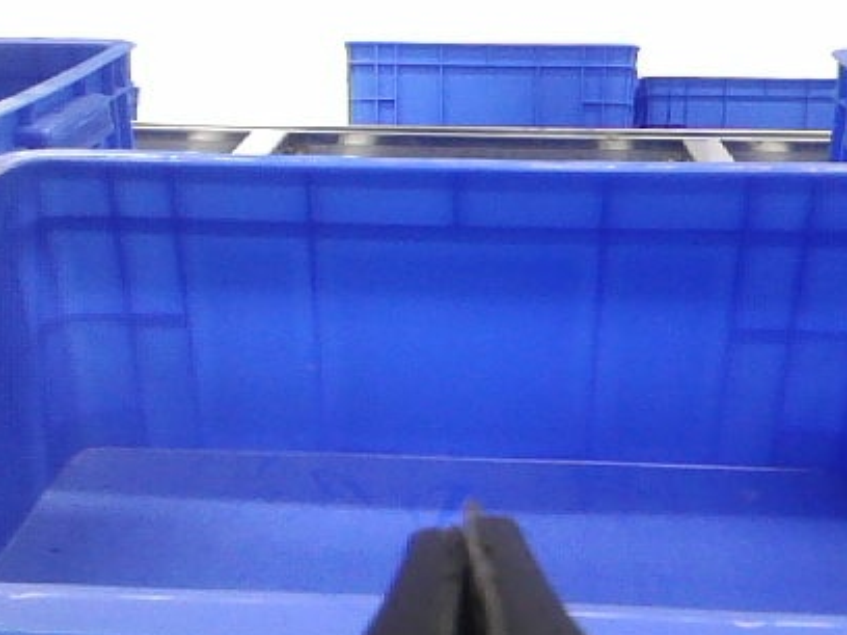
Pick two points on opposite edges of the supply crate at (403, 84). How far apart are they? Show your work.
Actual span ≈ 41.8 cm
Opposite edges: (349, 82), (633, 86)
Span in pixels = √((633 − 349)² + (86 − 82)²) = 284 px
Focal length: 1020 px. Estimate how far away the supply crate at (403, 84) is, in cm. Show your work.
Distance = focal length × actual span / span in pixels = 1020 × 41.8 / 284 = 150.1 cm
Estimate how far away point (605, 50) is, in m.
1.480
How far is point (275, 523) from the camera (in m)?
0.483
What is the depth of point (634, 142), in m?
1.148
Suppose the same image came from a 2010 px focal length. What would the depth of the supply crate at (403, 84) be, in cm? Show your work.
Distance = focal length × actual span / span in pixels = 2010 × 41.8 / 284 = 295.8 cm
